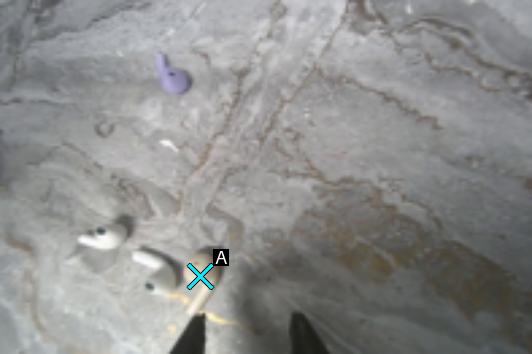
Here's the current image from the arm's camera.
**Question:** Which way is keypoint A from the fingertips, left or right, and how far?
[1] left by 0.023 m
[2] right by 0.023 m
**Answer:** 1

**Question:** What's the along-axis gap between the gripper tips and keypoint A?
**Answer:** 0.027 m

